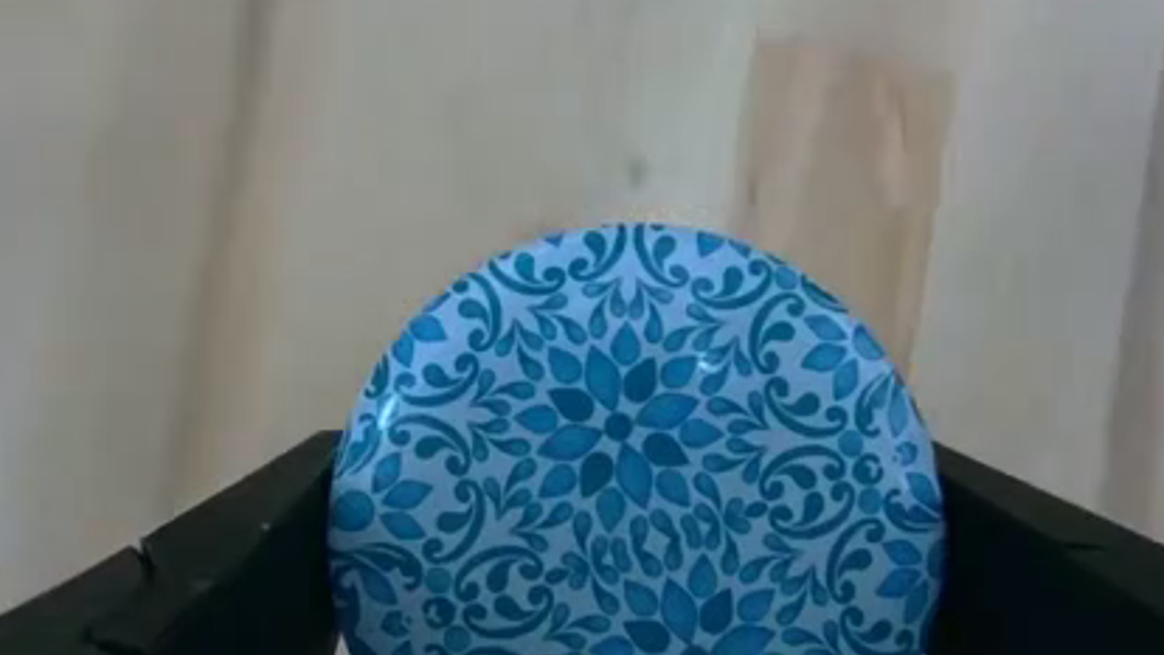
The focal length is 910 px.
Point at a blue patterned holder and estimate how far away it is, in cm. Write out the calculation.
Location: (636, 527)
Edge pixels: (333, 518), (943, 518)
Size in the image = 943 - 333 = 610 px
Physical size ~ 6.0 cm
Depth = focal length * physical size / size in the image = 910 * 6.0 / 610 = 9.0 cm
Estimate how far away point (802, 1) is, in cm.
20.2
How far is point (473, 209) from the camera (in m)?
0.19
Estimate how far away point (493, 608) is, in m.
0.09
